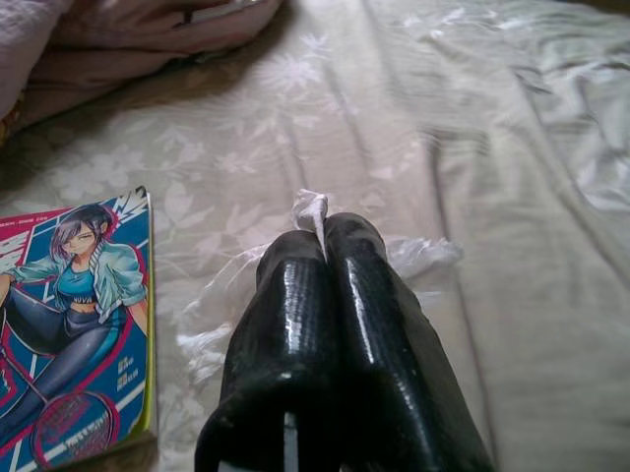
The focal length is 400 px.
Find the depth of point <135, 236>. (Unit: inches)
approximately 11.8 inches
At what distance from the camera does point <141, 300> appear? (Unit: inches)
approximately 10.3 inches
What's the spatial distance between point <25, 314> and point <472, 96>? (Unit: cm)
approximately 47.9 centimetres
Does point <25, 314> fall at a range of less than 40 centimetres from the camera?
yep
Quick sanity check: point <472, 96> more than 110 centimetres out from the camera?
nope
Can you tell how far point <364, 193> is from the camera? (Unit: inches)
approximately 13.9 inches
